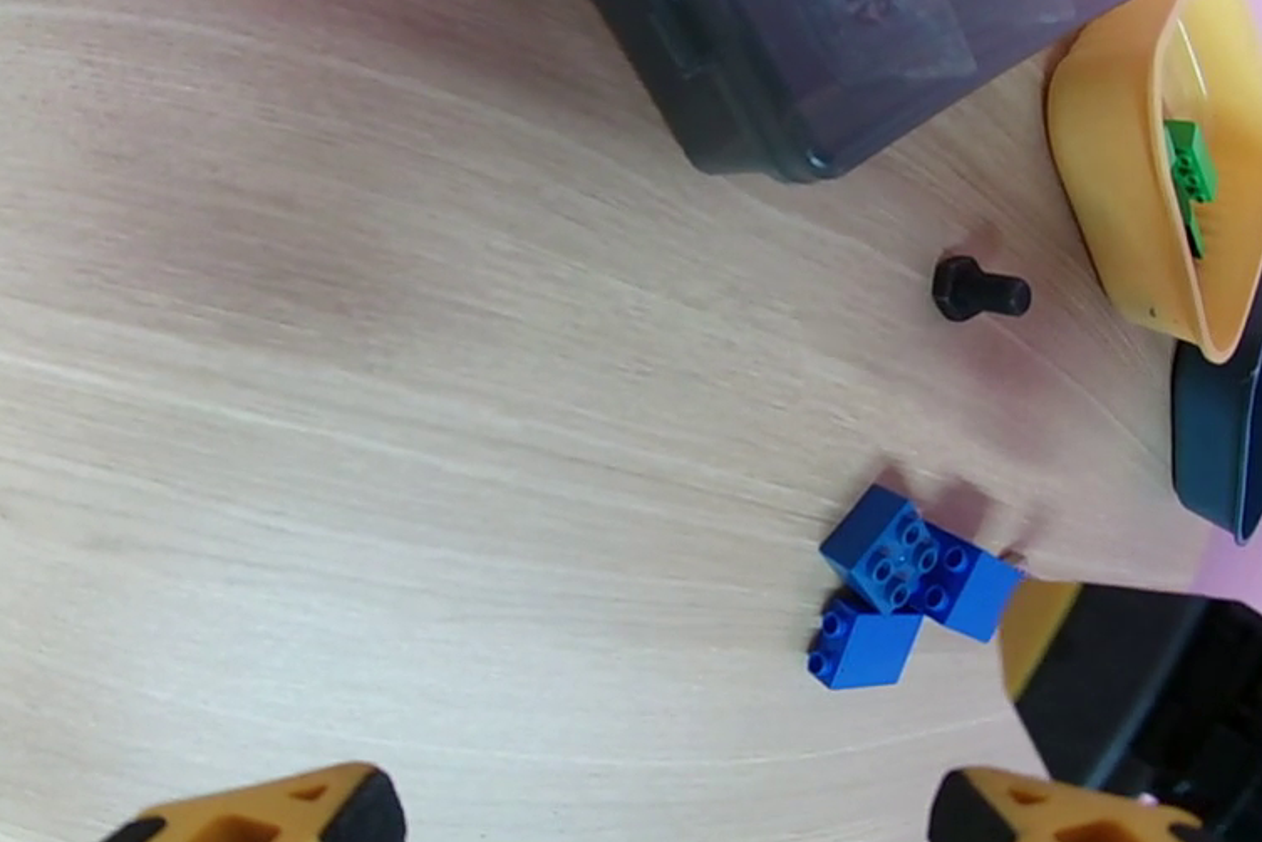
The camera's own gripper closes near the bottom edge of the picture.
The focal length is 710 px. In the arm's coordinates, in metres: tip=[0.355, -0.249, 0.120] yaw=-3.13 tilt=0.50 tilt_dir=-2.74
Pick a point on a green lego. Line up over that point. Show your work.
Green lego: pixel (1187, 170)
Going straight down, the gripper lands at: (479, 537)
Error right in the image ~ 0.347 m
Error up in the image ~ 0.147 m
Image right, in the arm's axes = (cos(yaw), sin(yaw)) = (cos(-3.13), sin(-3.13)) = (-1.000, -0.012)
Image up, in the arm's axes = (-sin(yaw), cos(yaw)) = (0.012, -1.000)
Move = error right * image right + error up * image up = 0.347 * (-1.000, -0.012) + 0.147 * (0.012, -1.000) = (-0.345, -0.151) m
Target = tip + move = (0.355, -0.249) + (-0.345, -0.151) = (0.010, -0.400) m
Length of the move = sqrt((-0.345)**2 + (-0.151)**2) = 0.377 m
Lined up before the move (within 0.02 m)? 0.377 >= 0.02, so no
